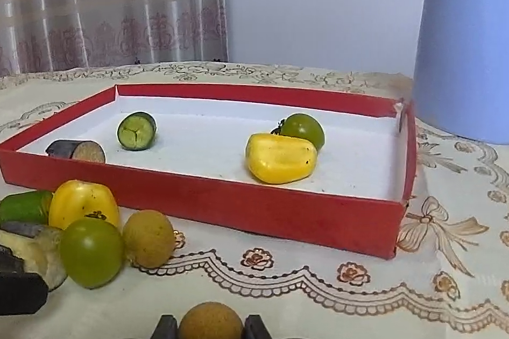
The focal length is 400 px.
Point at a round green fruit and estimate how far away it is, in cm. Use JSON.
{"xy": [90, 248], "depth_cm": 19.3}
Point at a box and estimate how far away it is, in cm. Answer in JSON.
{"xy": [368, 156], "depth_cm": 30.6}
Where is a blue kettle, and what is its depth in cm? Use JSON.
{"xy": [479, 78], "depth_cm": 32.3}
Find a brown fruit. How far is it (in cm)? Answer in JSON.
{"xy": [210, 329], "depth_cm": 13.3}
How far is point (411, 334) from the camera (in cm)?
16.3
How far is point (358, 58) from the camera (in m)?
1.043
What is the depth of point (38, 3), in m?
0.937
